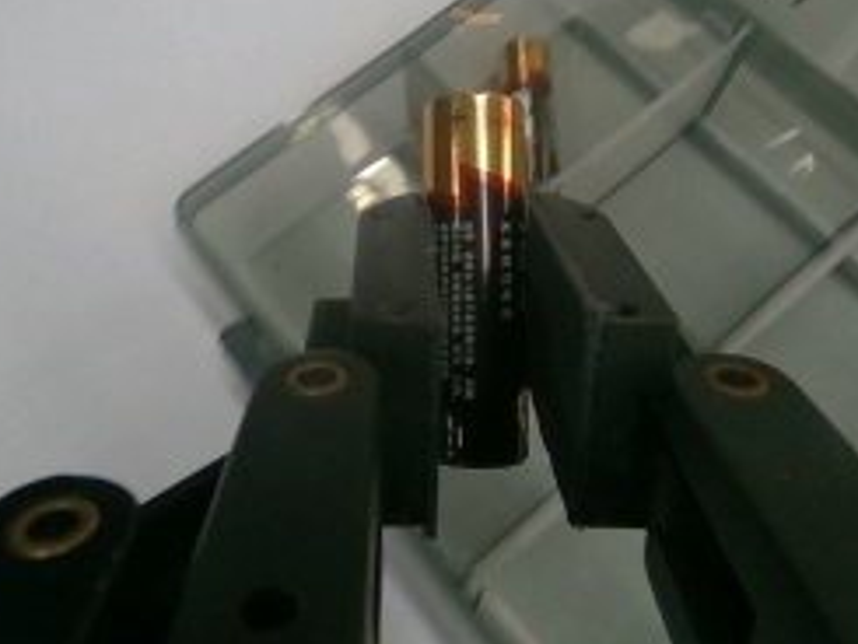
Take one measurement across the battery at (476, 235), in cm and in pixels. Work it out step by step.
Real size ≈ 4.7 cm
Edge pixels: (476, 96), (476, 463)
Size in the image = 463 - 96 = 367 px
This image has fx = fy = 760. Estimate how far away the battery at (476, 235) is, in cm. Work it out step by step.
Depth = focal length × real size / size in the image = 760 × 4.7 / 367 = 9.7 cm
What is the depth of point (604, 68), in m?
0.218
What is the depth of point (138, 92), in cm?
22.5
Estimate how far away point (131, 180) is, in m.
0.214
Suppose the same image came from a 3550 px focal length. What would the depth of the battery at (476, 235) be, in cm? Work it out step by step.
Depth = focal length × real size / size in the image = 3550 × 4.7 / 367 = 45.5 cm
